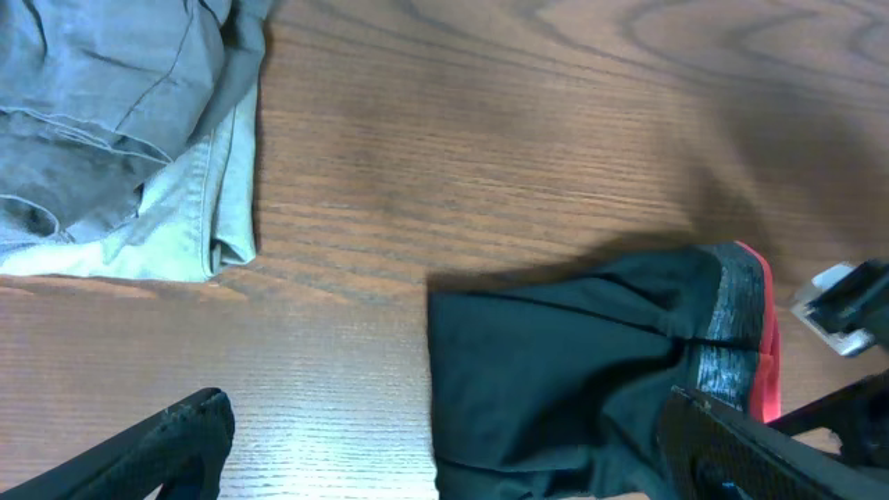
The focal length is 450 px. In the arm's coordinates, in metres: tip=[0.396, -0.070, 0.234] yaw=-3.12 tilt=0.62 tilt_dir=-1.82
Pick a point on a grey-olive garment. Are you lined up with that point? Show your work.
Grey-olive garment: pixel (128, 74)
Spot straight below the gripper: (385, 340)
Offset right in the picture ≈ -0.150 m
Offset up in the picture ≈ 0.150 m
Picture right, in the arm's axes = (cos(yaw), sin(yaw)) = (cos(-3.12), sin(-3.12)) = (-1.000, -0.022)
Picture up, in the arm's axes = (-sin(yaw), cos(yaw)) = (0.022, -1.000)
Move = offset right × picture right + offset up × picture up = -0.150 × (-1.000, -0.022) + 0.150 × (0.022, -1.000) = (0.153, -0.147) m
Target = tip + move = (0.396, -0.070) + (0.153, -0.147) = (0.549, -0.217) m
Length of the move = √(0.153² + (-0.147)²) = 0.212 m
Lined up (within 0.02 m)? 0.212 ≥ 0.02, so no
